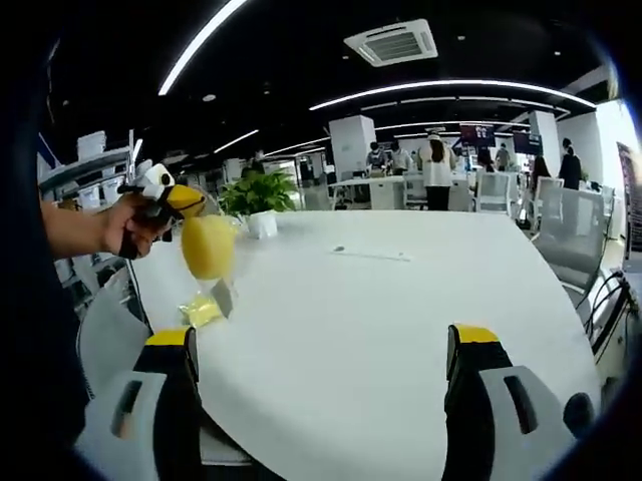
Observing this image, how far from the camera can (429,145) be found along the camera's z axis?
7.397 feet

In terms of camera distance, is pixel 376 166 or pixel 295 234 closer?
pixel 295 234

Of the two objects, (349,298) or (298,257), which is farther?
(298,257)

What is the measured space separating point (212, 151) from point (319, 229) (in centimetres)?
613.1

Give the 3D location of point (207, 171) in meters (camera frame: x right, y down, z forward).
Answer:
(-3.540, -1.985, 5.572)

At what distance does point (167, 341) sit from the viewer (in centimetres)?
7.6

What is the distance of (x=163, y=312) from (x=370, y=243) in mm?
704

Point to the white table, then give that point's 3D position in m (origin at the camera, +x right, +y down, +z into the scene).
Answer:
[381, 321], at (0.107, 0.154, 0.353)

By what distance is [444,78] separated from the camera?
2495 millimetres

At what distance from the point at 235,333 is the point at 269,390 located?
6.49 inches

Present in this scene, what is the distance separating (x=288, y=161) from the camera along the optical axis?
6327mm

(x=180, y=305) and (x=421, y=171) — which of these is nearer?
(x=180, y=305)

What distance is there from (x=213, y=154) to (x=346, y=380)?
6879mm

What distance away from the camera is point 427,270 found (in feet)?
1.59

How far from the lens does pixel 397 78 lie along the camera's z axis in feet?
9.66

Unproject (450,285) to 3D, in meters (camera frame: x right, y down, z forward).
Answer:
(0.287, 0.109, 0.403)

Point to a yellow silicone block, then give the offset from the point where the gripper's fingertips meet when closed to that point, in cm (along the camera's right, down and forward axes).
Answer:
[208,247], offset (-13.3, -4.4, 7.4)

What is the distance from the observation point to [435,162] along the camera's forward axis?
225.7 centimetres

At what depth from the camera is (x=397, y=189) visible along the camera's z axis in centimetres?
320.8
